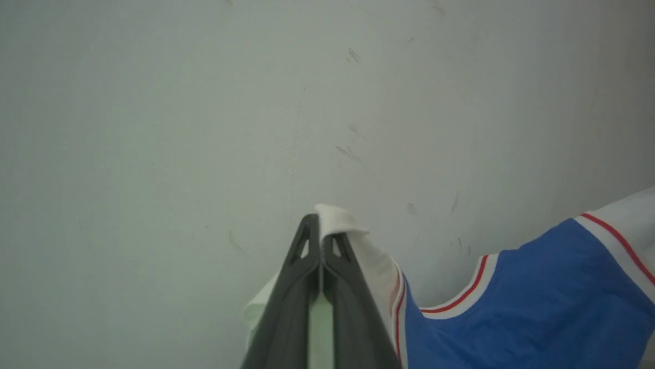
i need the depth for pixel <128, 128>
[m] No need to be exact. 0.23 metres
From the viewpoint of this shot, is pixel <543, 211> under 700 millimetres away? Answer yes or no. Yes
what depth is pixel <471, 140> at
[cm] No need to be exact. 31 centimetres
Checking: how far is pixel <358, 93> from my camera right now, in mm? 275 millimetres
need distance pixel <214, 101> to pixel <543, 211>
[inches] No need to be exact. 16 inches
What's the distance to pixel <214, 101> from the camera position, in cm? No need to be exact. 25 centimetres
